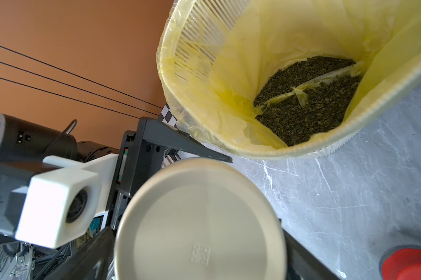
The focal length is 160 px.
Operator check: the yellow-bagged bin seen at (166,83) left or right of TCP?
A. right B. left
B. left
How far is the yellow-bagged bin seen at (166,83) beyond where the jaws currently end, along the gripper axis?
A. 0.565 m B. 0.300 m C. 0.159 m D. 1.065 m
C. 0.159 m
